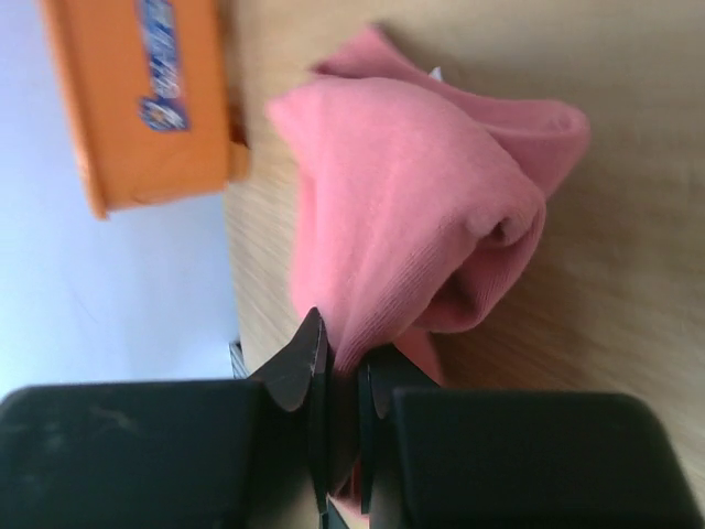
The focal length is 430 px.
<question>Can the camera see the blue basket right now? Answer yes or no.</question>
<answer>no</answer>
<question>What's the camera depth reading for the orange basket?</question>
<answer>41 cm</answer>
